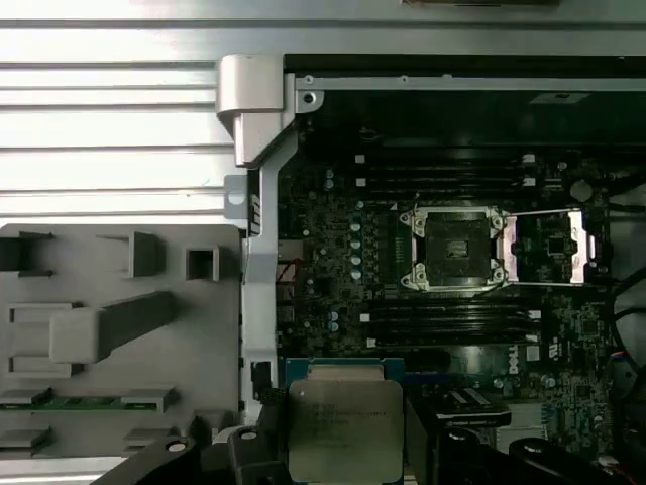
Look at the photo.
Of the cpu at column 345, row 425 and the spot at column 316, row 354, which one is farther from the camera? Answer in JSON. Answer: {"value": "spot at column 316, row 354"}
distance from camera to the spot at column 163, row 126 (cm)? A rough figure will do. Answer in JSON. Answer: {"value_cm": 37}
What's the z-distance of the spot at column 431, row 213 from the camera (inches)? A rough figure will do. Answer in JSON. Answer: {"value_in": 14}
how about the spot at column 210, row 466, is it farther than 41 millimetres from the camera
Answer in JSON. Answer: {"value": true}
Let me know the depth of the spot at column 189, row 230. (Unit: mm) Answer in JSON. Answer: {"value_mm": 366}
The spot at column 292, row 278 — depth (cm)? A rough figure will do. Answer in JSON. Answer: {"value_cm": 33}
